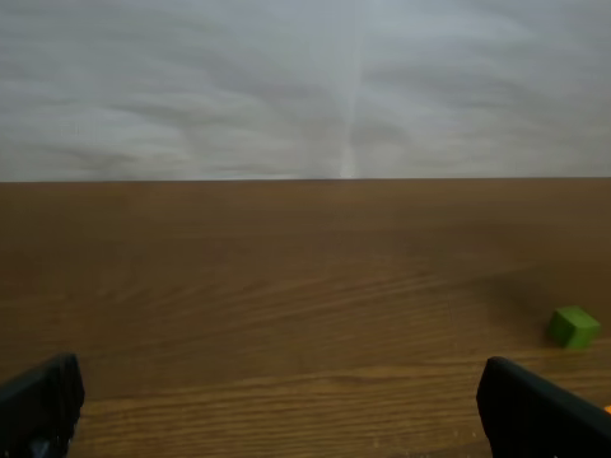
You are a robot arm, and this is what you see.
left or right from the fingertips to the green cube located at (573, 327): Right.
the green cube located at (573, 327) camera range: 364 millimeters.
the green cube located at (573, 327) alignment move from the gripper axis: 252 millimeters right / 166 millimeters down.
